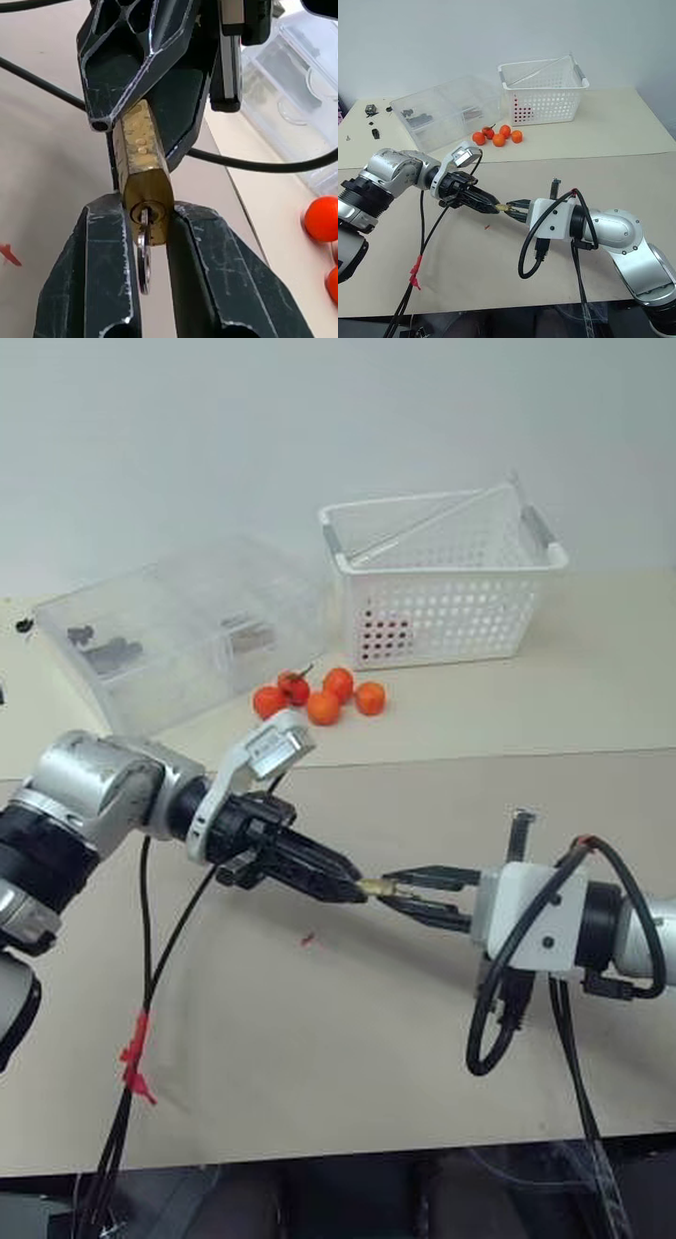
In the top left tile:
<question>Find out if the spot at pixel 259,14 is farther than 0.09 meters from the camera
True or false?</question>
<answer>True.</answer>
<question>Find out if the spot at pixel 271,329 is farther than 0.04 meters from the camera
True or false?</question>
<answer>True.</answer>
<question>Find out if the spot at pixel 242,40 is farther than 0.07 meters from the camera
True or false?</question>
<answer>True.</answer>
<question>Find out if the spot at pixel 233,179 is farther than 0.3 meters from the camera
True or false?</question>
<answer>True.</answer>
